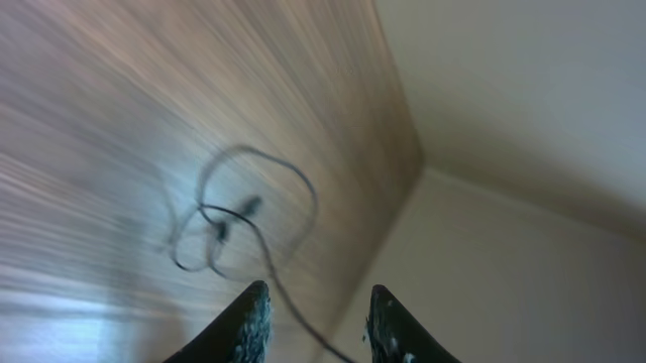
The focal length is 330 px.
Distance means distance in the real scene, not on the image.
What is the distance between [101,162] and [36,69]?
0.10m

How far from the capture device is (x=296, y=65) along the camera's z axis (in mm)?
508

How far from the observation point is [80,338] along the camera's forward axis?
1.300 ft

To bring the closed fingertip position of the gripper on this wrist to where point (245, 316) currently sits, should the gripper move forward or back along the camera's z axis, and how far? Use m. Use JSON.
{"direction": "back", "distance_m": 0.025}

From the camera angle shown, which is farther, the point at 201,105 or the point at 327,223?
the point at 327,223

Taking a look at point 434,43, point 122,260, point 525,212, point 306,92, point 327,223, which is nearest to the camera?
point 122,260

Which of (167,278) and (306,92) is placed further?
(306,92)

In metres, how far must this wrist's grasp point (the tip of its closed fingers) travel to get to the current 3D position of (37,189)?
0.35

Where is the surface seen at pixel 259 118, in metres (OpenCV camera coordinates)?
(-0.096, -0.096, 0.491)

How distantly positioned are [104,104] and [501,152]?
2.637 feet

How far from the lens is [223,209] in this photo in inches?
19.61

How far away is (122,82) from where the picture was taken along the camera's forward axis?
1.097ft

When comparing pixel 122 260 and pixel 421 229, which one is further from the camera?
pixel 421 229

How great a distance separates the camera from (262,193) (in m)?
0.55

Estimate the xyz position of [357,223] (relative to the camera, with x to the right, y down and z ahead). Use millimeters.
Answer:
(90, 108, 866)

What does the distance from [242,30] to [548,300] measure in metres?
0.93

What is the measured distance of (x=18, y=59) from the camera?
0.889 ft

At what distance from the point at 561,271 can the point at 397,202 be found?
460 millimetres

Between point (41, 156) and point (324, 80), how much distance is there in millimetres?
406

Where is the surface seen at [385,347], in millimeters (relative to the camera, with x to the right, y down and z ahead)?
(14, 39, 77)

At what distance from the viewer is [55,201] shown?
32.5 centimetres

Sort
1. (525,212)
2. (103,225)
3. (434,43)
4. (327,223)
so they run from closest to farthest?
(103,225)
(434,43)
(327,223)
(525,212)

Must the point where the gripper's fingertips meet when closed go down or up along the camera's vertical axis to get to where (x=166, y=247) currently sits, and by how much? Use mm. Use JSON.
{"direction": "down", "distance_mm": 55}

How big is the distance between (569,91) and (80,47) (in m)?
0.67

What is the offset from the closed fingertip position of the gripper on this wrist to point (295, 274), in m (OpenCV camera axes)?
(-0.062, 0.169, 0.623)

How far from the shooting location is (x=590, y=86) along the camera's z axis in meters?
0.50

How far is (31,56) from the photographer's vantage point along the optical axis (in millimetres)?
276
